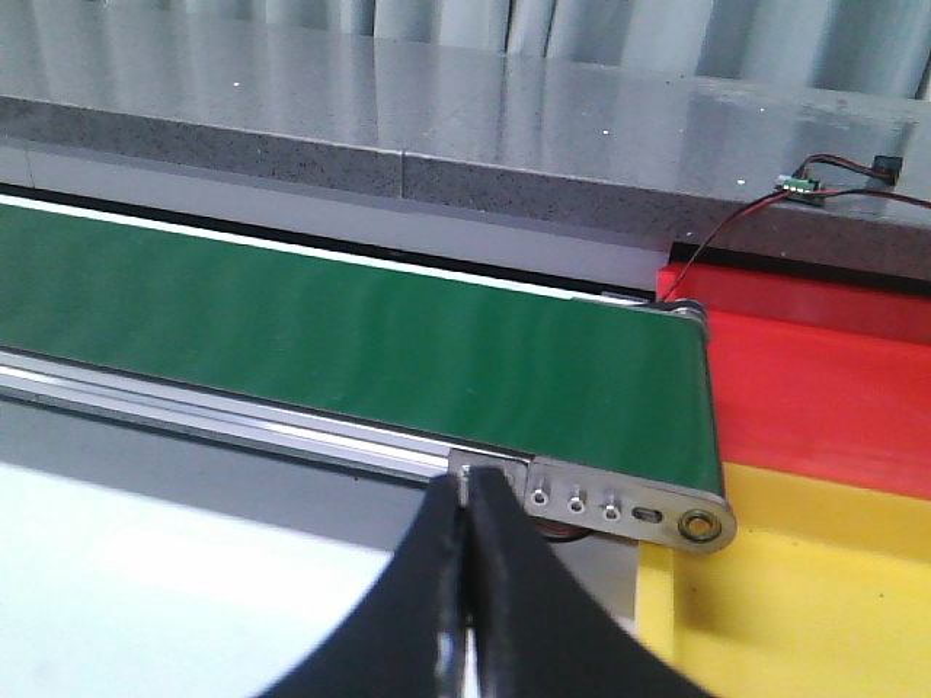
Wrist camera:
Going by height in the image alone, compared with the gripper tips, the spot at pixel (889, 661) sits lower.
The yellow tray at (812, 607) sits 0.271 metres from the gripper's fingertips.
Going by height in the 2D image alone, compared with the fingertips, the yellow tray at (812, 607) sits lower.
